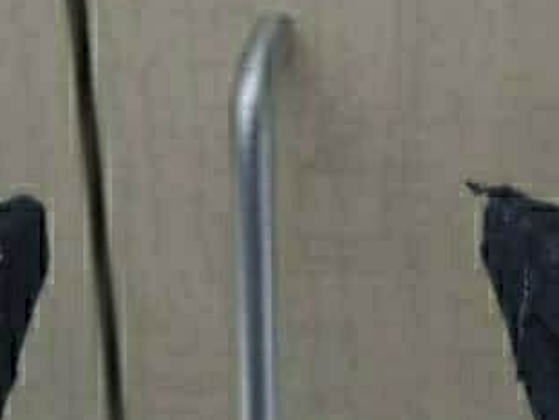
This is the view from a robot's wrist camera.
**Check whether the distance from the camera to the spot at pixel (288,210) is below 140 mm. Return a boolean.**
false

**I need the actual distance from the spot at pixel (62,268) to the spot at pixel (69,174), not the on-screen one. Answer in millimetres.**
Around 21 mm.

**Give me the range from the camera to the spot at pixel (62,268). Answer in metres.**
Close to 0.230 m.

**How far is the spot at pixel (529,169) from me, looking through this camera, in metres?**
0.206 m.

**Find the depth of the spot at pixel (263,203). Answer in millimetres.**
192 mm or so.

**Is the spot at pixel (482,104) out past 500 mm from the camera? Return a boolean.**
false

